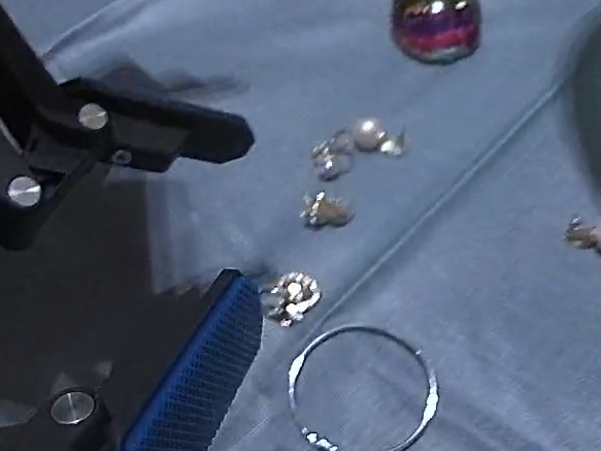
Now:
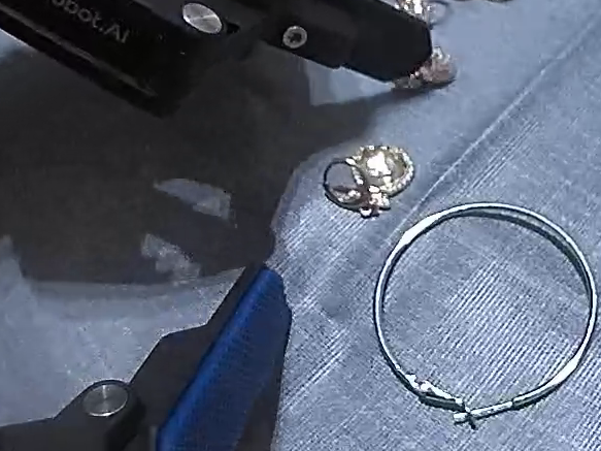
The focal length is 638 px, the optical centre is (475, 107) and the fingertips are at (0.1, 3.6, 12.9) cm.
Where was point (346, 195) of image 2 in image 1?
[272, 311]
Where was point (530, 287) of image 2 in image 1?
[391, 382]
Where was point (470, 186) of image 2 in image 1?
[357, 309]
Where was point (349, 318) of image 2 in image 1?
[273, 394]
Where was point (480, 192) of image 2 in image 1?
[363, 314]
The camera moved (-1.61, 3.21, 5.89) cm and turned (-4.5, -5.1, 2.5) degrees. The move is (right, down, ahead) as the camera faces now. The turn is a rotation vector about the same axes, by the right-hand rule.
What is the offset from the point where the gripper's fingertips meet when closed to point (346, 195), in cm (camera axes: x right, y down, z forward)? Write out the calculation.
In image 1: (272, 311)
Lens distortion: too large to triangulate
Depth ≈ 13.7 cm
Right of the camera = (x - centre x) × depth / focal length = (346 - 475) × 13.7 / 638 = -2.8 cm
Down from the camera = (y - centre y) × depth / focal length = (195 - 107) × 13.7 / 638 = 1.9 cm
From the fingertips = (right, down, depth) - fingertips = (-2.8, 1.9, 13.7) - (0.1, 3.6, 12.9) = (-2.9, -1.7, 0.8) cm
Is that point where the fingertips would close? maybe
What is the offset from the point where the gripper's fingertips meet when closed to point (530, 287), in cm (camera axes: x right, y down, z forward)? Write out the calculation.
In image 1: (391, 382)
Lens distortion: too large to triangulate
Depth ≈ 12.3 cm
Right of the camera = (x - centre x) × depth / focal length = (530 - 475) × 12.3 / 638 = 1.1 cm
Down from the camera = (y - centre y) × depth / focal length = (287 - 107) × 12.3 / 638 = 3.5 cm
From the fingertips = (right, down, depth) - fingertips = (1.1, 3.5, 12.3) - (0.1, 3.6, 12.9) = (1.0, -0.1, -0.6) cm
Is that point where the fingertips would close? yes
